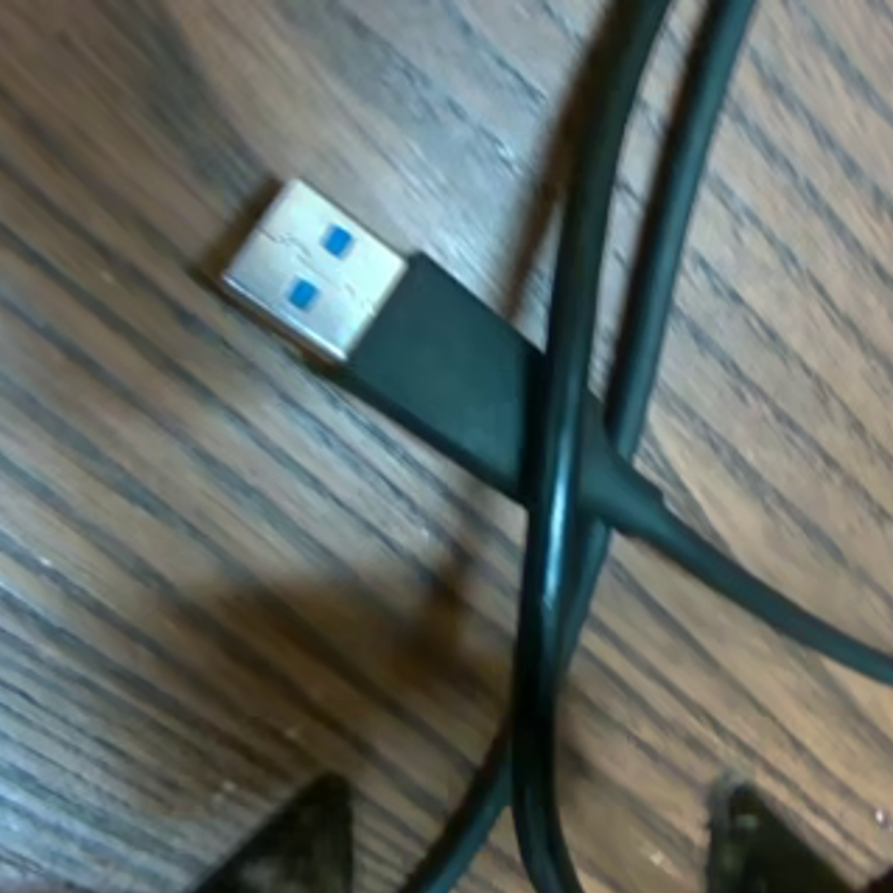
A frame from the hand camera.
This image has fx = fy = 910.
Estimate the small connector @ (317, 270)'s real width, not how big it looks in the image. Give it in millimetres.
13 millimetres.

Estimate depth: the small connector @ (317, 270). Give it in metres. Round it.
0.08 metres.

